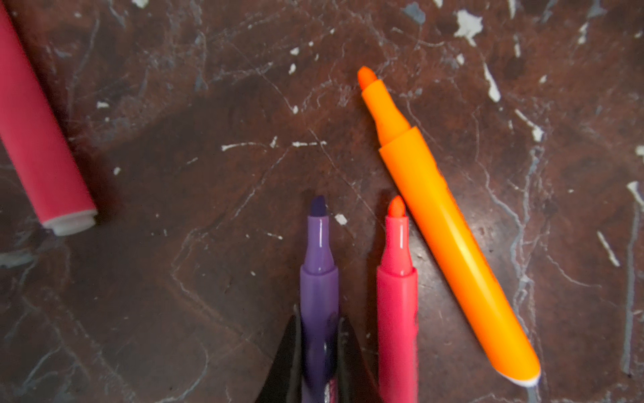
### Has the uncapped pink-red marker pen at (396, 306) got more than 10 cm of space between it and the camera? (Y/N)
N

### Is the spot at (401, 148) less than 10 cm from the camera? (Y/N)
Y

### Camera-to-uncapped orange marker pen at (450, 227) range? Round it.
The estimated depth of the uncapped orange marker pen at (450, 227) from the camera is 8 cm.

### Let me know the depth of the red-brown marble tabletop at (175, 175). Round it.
Relative to the camera, the red-brown marble tabletop at (175, 175) sits at a depth of 10 cm.

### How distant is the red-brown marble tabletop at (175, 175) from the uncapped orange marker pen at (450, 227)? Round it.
distance from the uncapped orange marker pen at (450, 227) to the red-brown marble tabletop at (175, 175) is roughly 11 cm

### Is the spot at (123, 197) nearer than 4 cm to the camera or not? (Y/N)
N

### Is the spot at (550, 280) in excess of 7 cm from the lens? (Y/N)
Y

